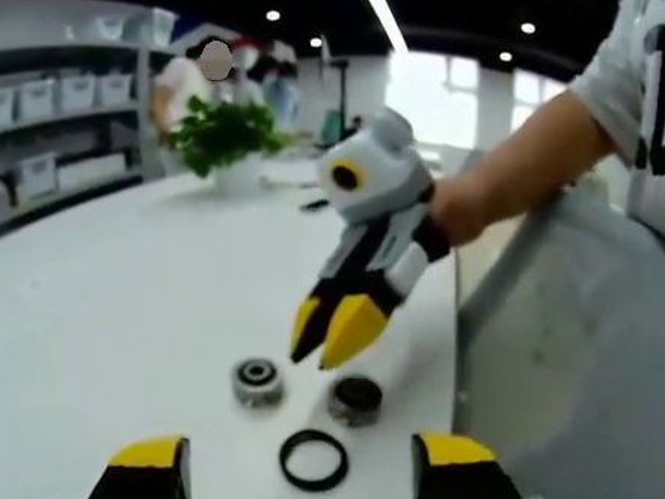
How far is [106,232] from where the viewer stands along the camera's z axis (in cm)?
59.7

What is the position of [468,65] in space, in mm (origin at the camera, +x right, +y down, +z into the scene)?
(2243, -3018, 4254)

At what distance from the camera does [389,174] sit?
0.228m

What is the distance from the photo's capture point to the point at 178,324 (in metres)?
0.308

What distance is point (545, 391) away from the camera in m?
0.206

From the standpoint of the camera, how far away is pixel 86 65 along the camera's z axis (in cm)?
175.5

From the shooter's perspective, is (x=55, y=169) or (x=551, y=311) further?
(x=55, y=169)

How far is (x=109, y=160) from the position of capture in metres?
2.133

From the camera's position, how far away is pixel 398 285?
0.659 feet

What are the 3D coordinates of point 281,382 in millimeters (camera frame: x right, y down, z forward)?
(-39, 104, 234)

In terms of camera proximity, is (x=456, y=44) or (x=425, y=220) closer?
(x=425, y=220)

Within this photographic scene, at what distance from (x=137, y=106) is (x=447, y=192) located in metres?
2.603

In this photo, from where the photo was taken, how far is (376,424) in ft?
0.696

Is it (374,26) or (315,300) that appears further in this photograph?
(374,26)

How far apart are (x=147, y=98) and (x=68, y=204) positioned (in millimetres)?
1083

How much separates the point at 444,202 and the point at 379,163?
7.0 centimetres

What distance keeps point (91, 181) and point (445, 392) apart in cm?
268.0

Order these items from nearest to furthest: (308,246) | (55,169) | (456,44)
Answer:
(308,246) → (55,169) → (456,44)

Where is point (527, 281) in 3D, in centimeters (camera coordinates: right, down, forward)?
(21.2, 2.7, 30.1)

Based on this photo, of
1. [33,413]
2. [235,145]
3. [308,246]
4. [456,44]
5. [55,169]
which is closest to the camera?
[33,413]

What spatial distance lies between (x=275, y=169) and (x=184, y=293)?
118.0 cm

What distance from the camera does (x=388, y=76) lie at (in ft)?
15.191

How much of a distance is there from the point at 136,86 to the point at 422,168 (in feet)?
8.887
